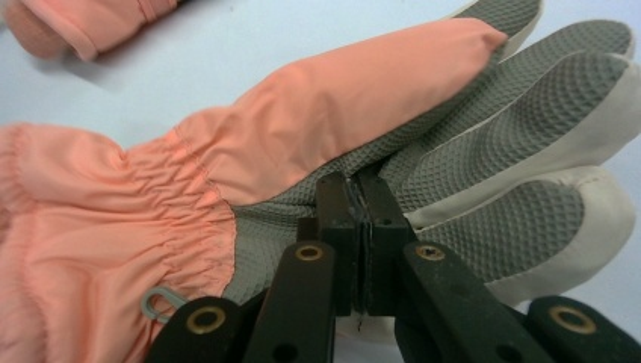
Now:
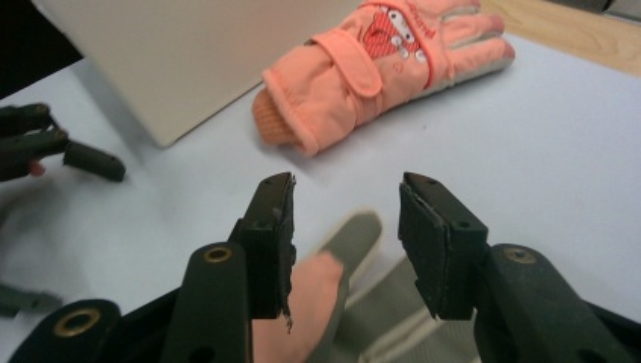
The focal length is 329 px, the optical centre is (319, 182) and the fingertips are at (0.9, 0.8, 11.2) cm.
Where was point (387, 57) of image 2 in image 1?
out of view
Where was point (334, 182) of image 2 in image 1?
[129, 86]
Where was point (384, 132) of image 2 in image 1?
[187, 23]
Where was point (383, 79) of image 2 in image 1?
out of view
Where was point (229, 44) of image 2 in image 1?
out of view
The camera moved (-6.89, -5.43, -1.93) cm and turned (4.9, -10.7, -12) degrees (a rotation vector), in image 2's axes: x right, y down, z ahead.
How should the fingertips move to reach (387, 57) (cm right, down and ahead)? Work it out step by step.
In image 1: out of view, so can't triangulate
Depth by eye ≈ 22.0 cm
Right of the camera = (x − centre x) × depth ÷ focal length = (387 − 319) × 22.0 ÷ 329 = 4.5 cm
Down from the camera = (y − centre y) × depth ÷ focal length = (57 − 182) × 22.0 ÷ 329 = -8.4 cm
Offset = (right, down, depth) − fingertips = (4.5, -8.4, 22.0) − (0.9, 0.8, 11.2) = (3.6, -9.2, 10.8) cm
Would closing now pinch that exact spot? no
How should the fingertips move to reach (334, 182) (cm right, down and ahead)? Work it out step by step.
In image 1: (129, 86)
Lens distortion: small
Corrected for the turn = (129, 86) rotated by (-4.9, 10.7, 12) degrees = (225, 94)
Disparity in x = 225 − 334 = -109 px
Pixels from centre = 225 − 319 = -94 px
Depth = (focal length × move right − pixels from centre × move ahead) ÷ disparity = (329 × (-6.89) − (-94) × (-1.93)) ÷ (-109) = (-2266.81 − 181.42) ÷ (-109) = -2448.23 ÷ (-109) = 22.5 cm
Right of the camera = (x − centre x) × depth ÷ focal length = (334 − 319) × 22.5 ÷ 329 = 1.0 cm
Down from the camera = (y − centre y) × depth ÷ focal length = (182 − 182) × 22.5 ÷ 329 = 0.0 cm
Offset = (right, down, depth) − fingertips = (1.0, 0.0, 22.5) − (0.9, 0.8, 11.2) = (0.1, -0.8, 11.3) cm
Would closing now pinch that exact spot? no
